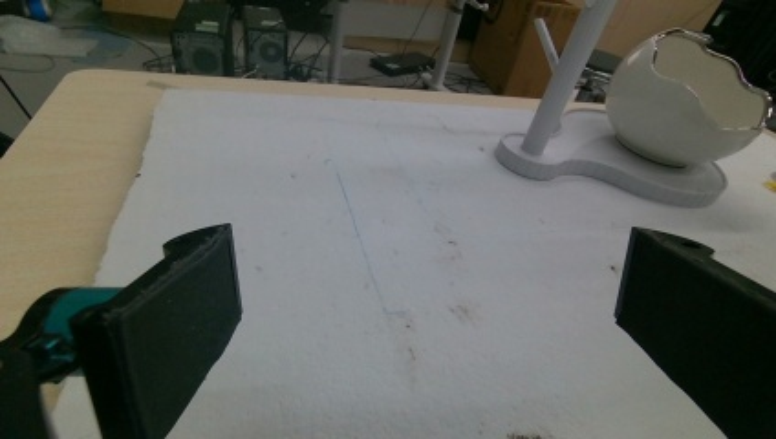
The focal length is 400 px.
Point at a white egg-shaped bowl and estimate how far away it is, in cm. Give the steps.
Location: (689, 112)
Edge pixels: (628, 55), (730, 152)
Size in the image = sqrt((730 - 628)^2 + (152 - 55)^2) = 141 px
Real size: about 12.5 cm
Distance = focal length * real size / size in the image = 400 * 12.5 / 141 = 35.5 cm
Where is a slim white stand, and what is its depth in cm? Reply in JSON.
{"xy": [588, 154], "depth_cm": 36.9}
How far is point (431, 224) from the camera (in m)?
0.271
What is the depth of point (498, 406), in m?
0.179
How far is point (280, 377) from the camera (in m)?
0.172
